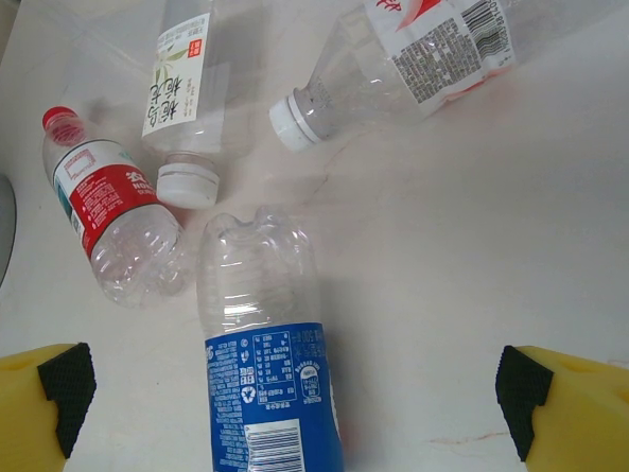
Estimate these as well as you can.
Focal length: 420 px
Project the fingertip-to-white-label bottle located at (192,69) vector onto the approach axis: how long is it? Report lengths in millimeters.
Roughly 218 millimeters.

Along the direction of approach, how far does the red-cap bottle located at (106,203) lie ahead of the tips? Report lengths in millimeters.
Roughly 180 millimeters.

Is it an upward or downward move in the gripper's image to point at the red-and-white bottle located at (431,28)?
Up.

If you want to line up with the red-and-white bottle located at (431,28), is it a left or a right move?
Right.

Is the blue-label bottle located at (266,379) positioned less than 40 millimeters from the arm's fingertips? Answer yes or no.
No.

Which way must you shift to be aligned with the white-label bottle located at (192,69): left or right?
Left.

If the end effector travels 300 millimeters straight along where it's pointed, does it stop short of the red-and-white bottle located at (431,28)? Answer yes or no.
No.

